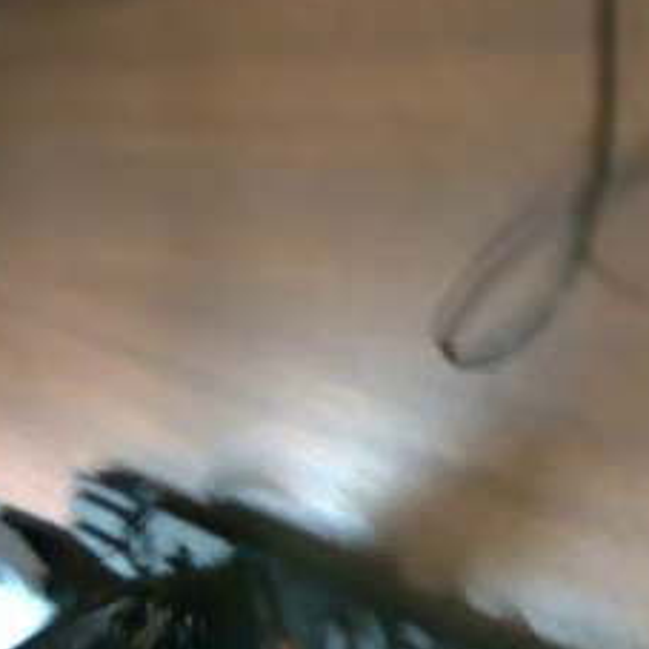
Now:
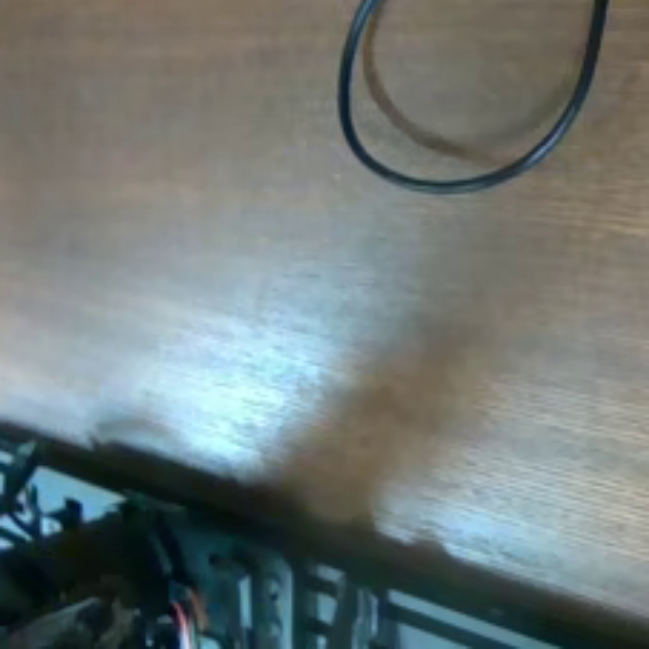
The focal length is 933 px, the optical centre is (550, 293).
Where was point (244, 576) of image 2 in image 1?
[338, 632]
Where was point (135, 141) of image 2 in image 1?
[289, 227]
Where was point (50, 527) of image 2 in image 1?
[162, 570]
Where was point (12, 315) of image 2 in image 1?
[153, 374]
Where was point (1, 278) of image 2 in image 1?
[148, 340]
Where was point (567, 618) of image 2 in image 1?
out of view
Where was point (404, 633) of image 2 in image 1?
out of view
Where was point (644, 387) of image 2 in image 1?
out of view
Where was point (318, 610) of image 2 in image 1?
out of view
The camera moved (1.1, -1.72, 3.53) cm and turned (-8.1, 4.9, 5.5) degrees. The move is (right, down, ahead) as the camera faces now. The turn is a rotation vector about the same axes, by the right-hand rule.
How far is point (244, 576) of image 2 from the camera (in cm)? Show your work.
Match in image 1: (338, 632)
Lens distortion: small
With the camera's turn undone = (338, 632) rotated by (8.1, -4.9, -5.5) degrees = (290, 517)
Shift in y = 517 - 576 = -59 px
Pixels from centre = 517 - 293 = 224 px
Depth = (focal length · move down - pixels from centre · move ahead) / shift = (933 · (-1.72) - 224 · 3.53) / (-59) = (-1604.76 - 790.72) / (-59) = -2395.48 / (-59) = 40.6 cm
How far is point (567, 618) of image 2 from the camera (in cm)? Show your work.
Match in image 1: out of view, so can't triangulate
Depth by eye ≈ 36.1 cm
